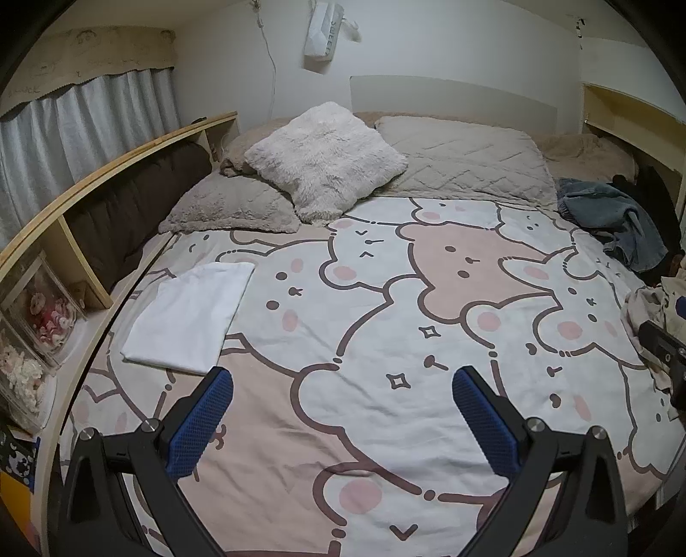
Input: Measure the surface at (269, 348) to the surface at (241, 76), straight line. Use cm. Roughly is fine. Number only.
Output: 125
Input: Measure the surface at (343, 385) to the surface at (361, 329), straight line. Use cm. Roughly is fine. Number only.
Output: 10
Input: Measure the surface at (278, 462) to the surface at (115, 306), straight line. Use cm. Roughly is fine. Number only.
Output: 50
Input: Taking 200 cm as the threshold, is the surface at (241, 76) beyond it from the camera?
Output: No
